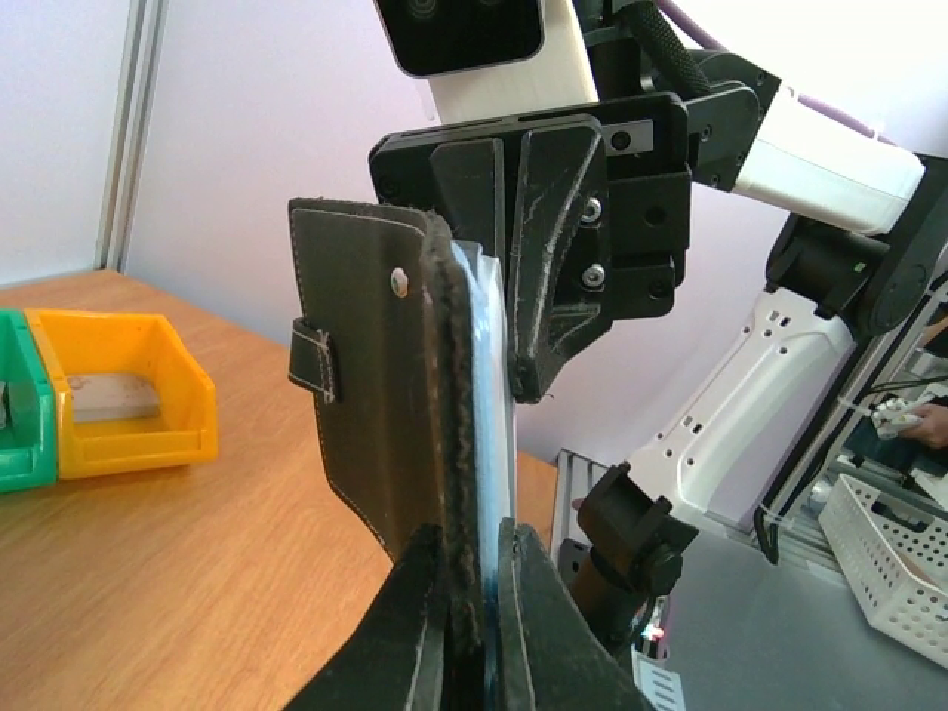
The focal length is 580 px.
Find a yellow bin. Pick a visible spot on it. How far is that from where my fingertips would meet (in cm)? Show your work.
Where the fingertips would meet: pixel (473, 556), depth: about 9.5 cm
Yellow bin: pixel (77, 341), depth: about 54.8 cm
Forward = object depth - fingertip depth = 54.8 - 9.5 = 45.3 cm
Right of the fingertips: about -37.4 cm
Down from the fingertips: about -4.3 cm
Straight-line distance = sqrt(forward^2 + right^2 + down^2) = sqrt(45.3^2 + (-37.4)^2 + (-4.3)^2) = 58.9 cm
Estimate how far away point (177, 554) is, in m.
0.438
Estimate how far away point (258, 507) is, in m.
0.515
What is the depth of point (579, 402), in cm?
79.4
